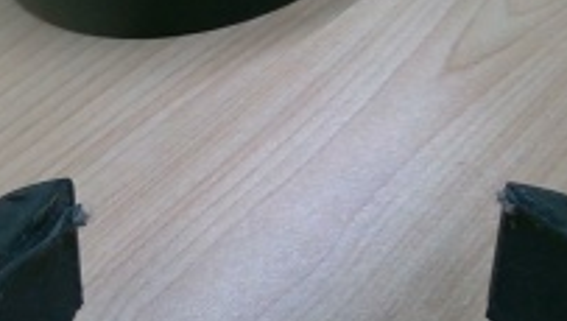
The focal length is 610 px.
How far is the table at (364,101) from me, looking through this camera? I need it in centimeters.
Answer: ~17.2 cm
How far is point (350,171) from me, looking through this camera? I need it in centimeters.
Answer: ~15.7 cm
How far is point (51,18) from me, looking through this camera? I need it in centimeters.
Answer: ~20.0 cm
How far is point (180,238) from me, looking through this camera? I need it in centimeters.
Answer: ~14.8 cm
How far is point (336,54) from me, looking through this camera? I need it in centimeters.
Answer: ~18.4 cm
